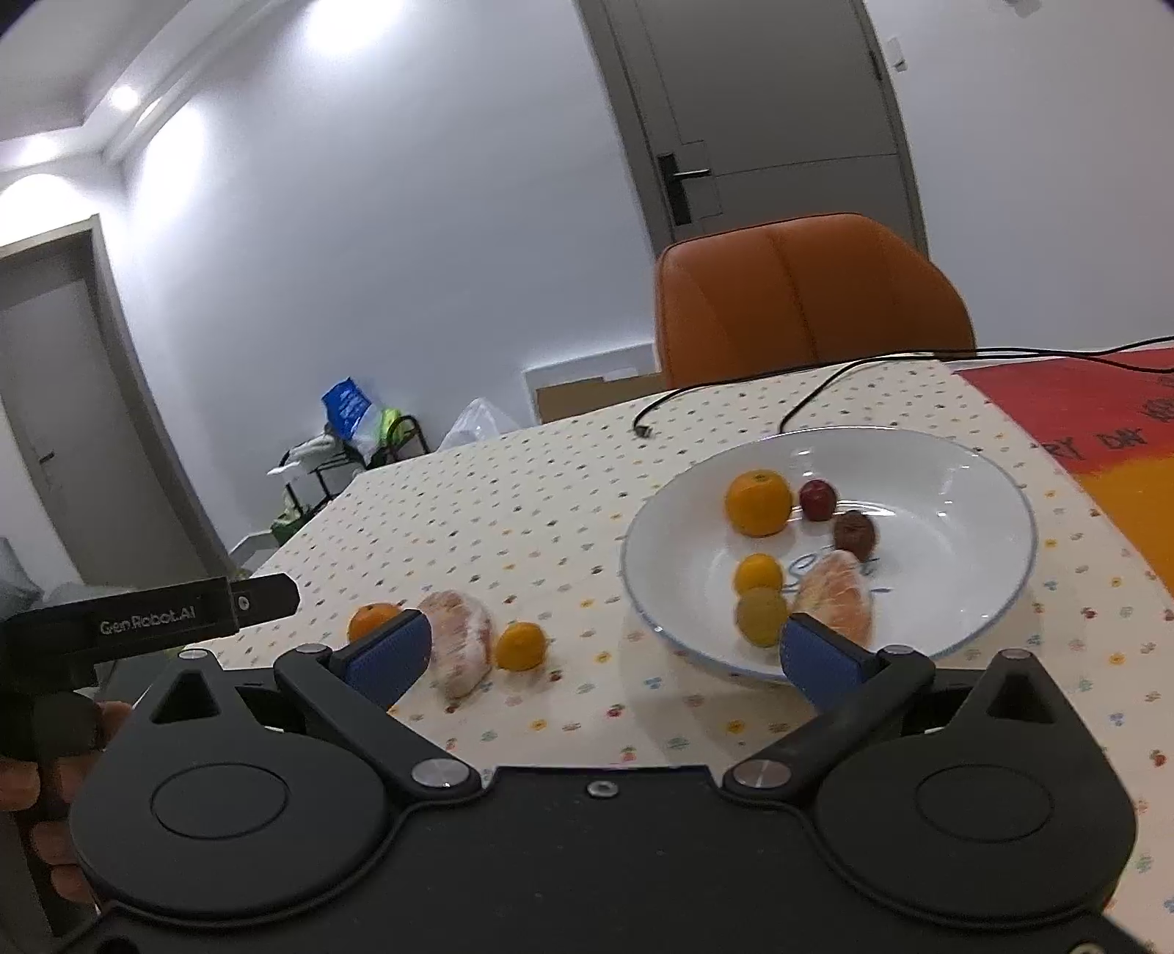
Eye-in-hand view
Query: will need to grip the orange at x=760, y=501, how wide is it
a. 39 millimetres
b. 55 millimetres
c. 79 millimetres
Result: a. 39 millimetres
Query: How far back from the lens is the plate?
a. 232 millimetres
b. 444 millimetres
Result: a. 232 millimetres
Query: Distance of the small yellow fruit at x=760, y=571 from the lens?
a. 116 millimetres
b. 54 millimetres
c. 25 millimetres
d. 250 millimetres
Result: d. 250 millimetres
